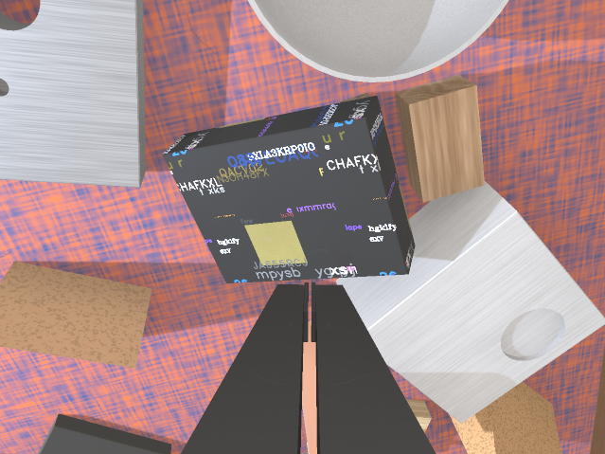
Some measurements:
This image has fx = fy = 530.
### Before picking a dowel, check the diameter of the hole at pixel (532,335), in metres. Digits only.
0.034

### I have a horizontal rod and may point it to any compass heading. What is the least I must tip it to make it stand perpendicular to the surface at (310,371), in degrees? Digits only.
2

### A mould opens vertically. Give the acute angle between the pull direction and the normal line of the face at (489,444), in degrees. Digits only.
90

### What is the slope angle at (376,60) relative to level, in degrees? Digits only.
72

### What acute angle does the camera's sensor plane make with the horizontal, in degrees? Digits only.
30

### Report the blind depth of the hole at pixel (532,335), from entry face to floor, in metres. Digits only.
0.003

